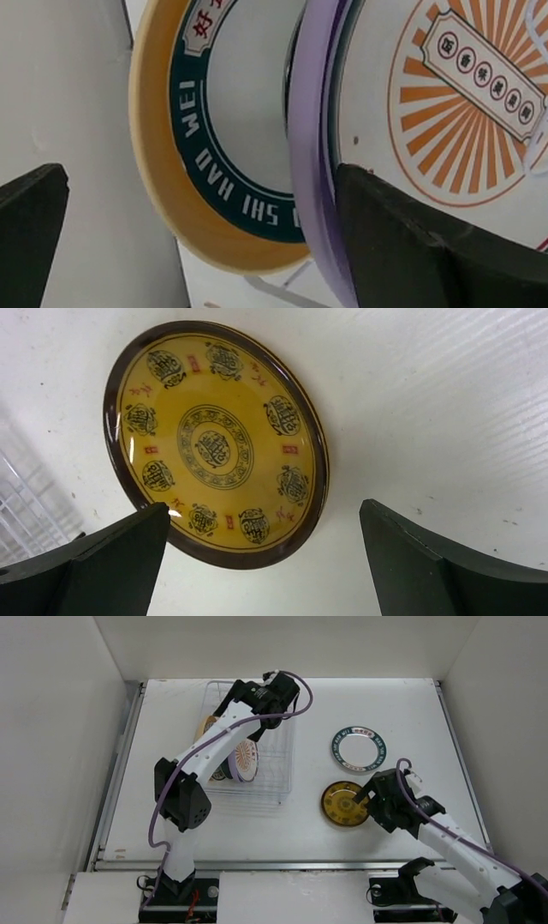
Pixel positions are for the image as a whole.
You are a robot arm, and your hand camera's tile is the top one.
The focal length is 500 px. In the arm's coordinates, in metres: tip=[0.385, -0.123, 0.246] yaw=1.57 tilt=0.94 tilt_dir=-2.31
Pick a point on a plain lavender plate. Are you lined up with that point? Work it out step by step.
Plain lavender plate: pixel (316, 89)
Going straight down, the gripper lands at: (478, 61)
Error right in the image ≈ 0.011 m, after correcting for the viewing angle (in raw pixels, the point is left of the landing spot)
Error up in the image ≈ 0.020 m, after correcting for the viewing angle (in raw pixels, the point is below the landing spot)
Image right, in the arm's axes = (cos(yaw), sin(yaw)) = (cos(1.57), sin(1.57)) = (0.001, 1.000)
Image up, in the arm's axes = (-sin(yaw), cos(yaw)) = (-1.000, 0.001)
Move = error right × image right + error up × image up = 0.011 × (0.001, 1.000) + 0.020 × (-1.000, 0.001) = (-0.020, 0.011) m
Target = tip + move = (0.385, -0.123) + (-0.020, 0.011) = (0.365, -0.112) m
Length of the move = √((-0.020)² + 0.011²) = 0.023 m
Lined up (within 0.02 m)? 0.023 ≥ 0.02, so no
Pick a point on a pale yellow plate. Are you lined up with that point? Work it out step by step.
Pale yellow plate: pixel (152, 127)
Going straight down, the gripper lands at: (478, 61)
Error right in the image ≈ -0.076 m
Error up in the image ≈ -0.014 m
Image right, in the arm's axes = (cos(yaw), sin(yaw)) = (cos(1.57), sin(1.57)) = (0.001, 1.000)
Image up, in the arm's axes = (-sin(yaw), cos(yaw)) = (-1.000, 0.001)
Move = error right × image right + error up × image up = -0.076 × (0.001, 1.000) + (-0.014) × (-1.000, 0.001) = (0.014, -0.076) m
Target = tip + move = (0.385, -0.123) + (0.014, -0.076) = (0.399, -0.199) m
Length of the move = √(0.014² + (-0.076)²) = 0.077 m
Lined up (within 0.02 m)? 0.077 ≥ 0.02, so no
